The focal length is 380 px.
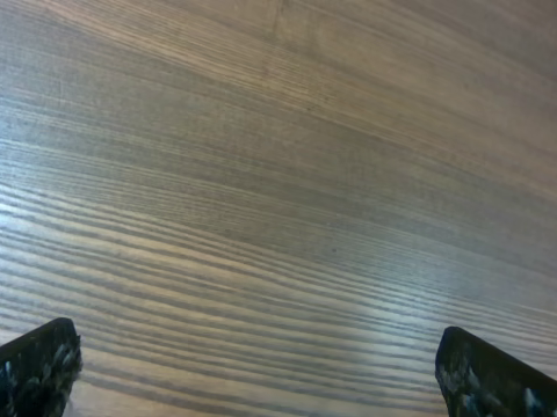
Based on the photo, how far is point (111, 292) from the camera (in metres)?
0.24

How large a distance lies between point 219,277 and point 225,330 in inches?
1.45

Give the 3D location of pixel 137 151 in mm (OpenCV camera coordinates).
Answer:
(-99, -40, 260)

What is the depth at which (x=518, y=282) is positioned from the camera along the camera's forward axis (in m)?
0.37

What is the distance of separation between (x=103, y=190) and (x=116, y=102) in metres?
0.07

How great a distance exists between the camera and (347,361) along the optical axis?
288 millimetres

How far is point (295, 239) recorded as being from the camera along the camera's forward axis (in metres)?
0.29

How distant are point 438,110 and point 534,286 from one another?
0.20 metres

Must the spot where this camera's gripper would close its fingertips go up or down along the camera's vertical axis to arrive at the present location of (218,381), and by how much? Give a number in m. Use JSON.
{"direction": "down", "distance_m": 0.083}

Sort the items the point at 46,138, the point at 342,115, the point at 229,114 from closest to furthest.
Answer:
the point at 46,138 → the point at 229,114 → the point at 342,115

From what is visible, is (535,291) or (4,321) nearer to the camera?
(4,321)

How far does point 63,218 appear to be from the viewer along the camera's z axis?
0.769ft

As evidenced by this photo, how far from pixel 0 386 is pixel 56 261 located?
0.18 m

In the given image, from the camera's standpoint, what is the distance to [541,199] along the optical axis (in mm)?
401

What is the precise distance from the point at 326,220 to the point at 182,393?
16.2 centimetres

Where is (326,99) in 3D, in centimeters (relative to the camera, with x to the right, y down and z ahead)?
(4.1, -9.5, 32.7)

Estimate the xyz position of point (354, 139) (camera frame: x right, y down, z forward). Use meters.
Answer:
(0.065, -0.060, 0.329)

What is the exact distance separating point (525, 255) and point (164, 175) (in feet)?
1.15

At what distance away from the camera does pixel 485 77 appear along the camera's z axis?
16.01 inches

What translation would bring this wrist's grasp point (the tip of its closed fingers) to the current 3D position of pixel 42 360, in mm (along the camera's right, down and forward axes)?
(-46, -1, -17)

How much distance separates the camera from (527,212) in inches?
15.37

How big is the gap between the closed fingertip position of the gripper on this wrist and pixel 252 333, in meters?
0.18

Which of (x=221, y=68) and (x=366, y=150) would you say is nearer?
(x=221, y=68)

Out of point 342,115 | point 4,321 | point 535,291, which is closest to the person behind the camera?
point 4,321

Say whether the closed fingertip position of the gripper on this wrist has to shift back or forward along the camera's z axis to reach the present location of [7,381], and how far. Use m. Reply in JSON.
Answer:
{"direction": "back", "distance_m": 0.027}

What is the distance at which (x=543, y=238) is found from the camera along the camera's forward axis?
0.39 meters

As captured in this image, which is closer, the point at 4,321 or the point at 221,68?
the point at 4,321
